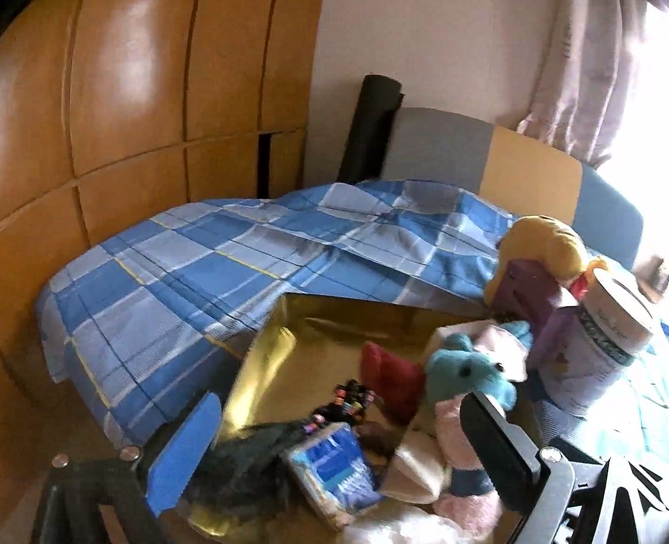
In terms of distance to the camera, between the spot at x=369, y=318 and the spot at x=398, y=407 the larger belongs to the spot at x=369, y=318.
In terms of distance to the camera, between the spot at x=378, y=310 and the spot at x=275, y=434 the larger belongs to the spot at x=378, y=310.
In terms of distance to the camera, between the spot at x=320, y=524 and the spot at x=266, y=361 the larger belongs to the spot at x=266, y=361.
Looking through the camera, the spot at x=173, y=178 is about 76.9 centimetres away.
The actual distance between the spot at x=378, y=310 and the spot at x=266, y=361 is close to 14.2 centimetres.
